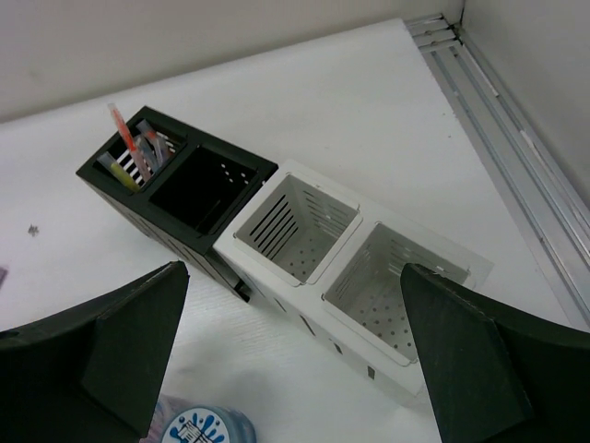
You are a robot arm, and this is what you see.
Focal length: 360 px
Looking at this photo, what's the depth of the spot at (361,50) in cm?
58.1 cm from the camera.
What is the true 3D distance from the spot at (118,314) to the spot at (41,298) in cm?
46.0 cm or so.
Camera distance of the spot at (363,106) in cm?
Approximately 52.1 cm.
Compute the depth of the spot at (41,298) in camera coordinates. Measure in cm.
45.7 cm from the camera.
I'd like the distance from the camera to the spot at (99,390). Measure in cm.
8.6 cm, roughly.
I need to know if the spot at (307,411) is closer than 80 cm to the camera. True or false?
true
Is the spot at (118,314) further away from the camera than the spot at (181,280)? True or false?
false
